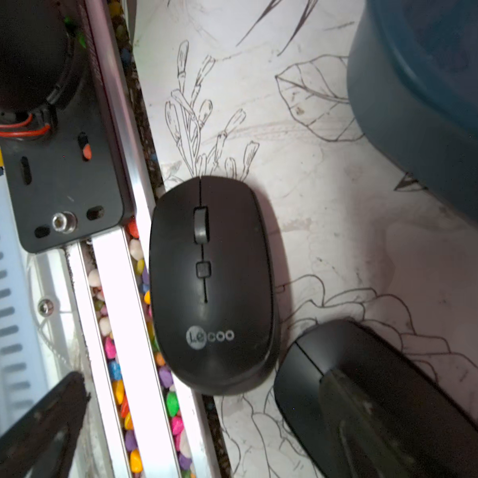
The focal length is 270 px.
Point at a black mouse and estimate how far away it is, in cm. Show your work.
Pixel: (213, 297)
Endpoints: (151, 294), (273, 278)
Size in the image = sqrt((273 - 151)^2 + (294 - 278)^2) = 123 px
Actual size: about 5.5 cm
Distance = focal length * actual size / size in the image = 270 * 5.5 / 123 = 12.1 cm
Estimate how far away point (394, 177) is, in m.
0.125
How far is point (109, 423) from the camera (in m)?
0.154
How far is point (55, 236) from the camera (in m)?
0.149
